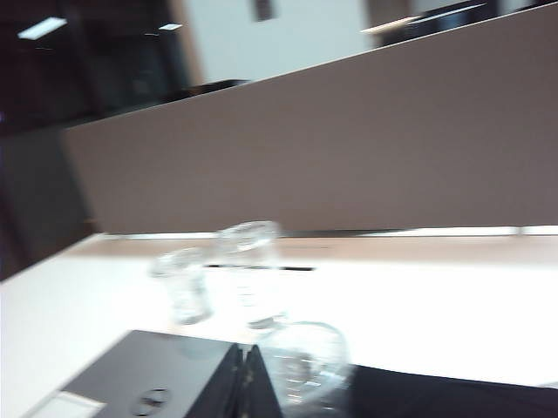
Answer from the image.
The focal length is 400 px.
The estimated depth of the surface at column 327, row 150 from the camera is 0.751 m.
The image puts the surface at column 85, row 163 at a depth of 1.088 m.
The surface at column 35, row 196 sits 2.815 m from the camera.
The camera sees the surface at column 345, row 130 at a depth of 0.719 m.
